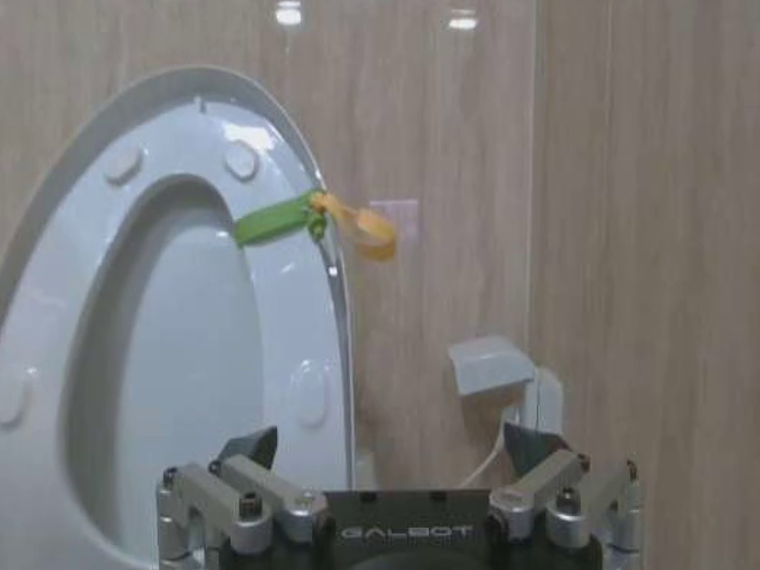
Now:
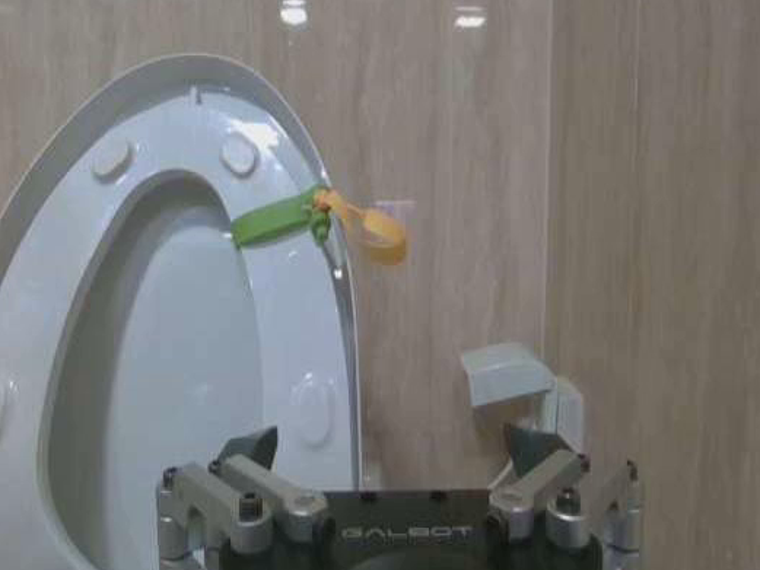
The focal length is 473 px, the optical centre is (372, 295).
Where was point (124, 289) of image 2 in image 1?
[134, 285]
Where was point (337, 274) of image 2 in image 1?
[332, 271]
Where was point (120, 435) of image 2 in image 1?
[130, 420]
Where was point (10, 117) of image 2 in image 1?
[19, 121]
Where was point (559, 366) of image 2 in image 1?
[540, 357]
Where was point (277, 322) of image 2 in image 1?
[277, 315]
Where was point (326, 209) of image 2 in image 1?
[321, 210]
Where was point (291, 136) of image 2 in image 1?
[288, 141]
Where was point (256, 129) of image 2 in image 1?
[255, 135]
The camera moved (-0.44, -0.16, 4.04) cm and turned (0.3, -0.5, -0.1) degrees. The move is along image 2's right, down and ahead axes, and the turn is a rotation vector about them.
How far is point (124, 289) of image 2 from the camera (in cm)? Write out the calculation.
Match in image 1: (134, 285)
Lens distortion: small
Without the rotation = (134, 285) rotated by (-0.3, 0.5, 0.1) degrees = (139, 287)
Parallax in x = 139 - 124 = 15 px
Pixels from centre = 139 - 372 = -233 px
Depth = (focal length * move right - pixels from centre * move ahead) / parallax = (473 * (-0.44) - (-233) * 4.04) / 15 = (-208.12 - (-941.32)) / 15 = 733.2 / 15 = 48.9 cm
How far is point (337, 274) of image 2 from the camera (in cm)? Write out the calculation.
Match in image 1: (332, 271)
Lens distortion: small
Without the rotation = (332, 271) rotated by (-0.3, 0.5, 0.1) degrees = (336, 273)
Parallax in x = 336 - 337 = -1 px, too small to triangulate
Depth by eye ≈ 44.3 cm
